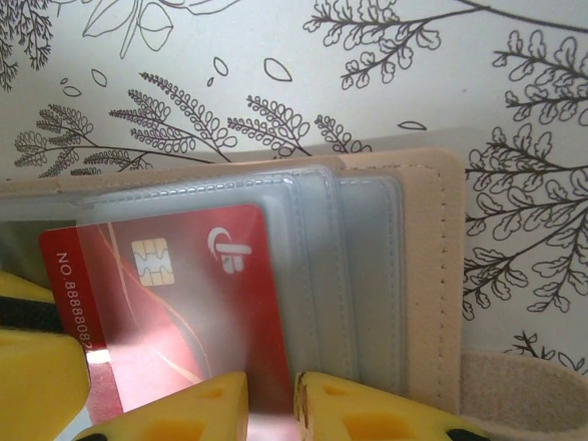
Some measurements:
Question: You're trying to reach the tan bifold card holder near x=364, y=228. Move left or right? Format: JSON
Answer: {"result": "right"}

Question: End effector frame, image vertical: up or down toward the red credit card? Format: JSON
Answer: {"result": "up"}

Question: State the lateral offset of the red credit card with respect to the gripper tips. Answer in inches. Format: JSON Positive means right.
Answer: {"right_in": -1.0}

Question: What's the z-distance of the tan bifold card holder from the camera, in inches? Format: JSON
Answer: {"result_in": 3.0}

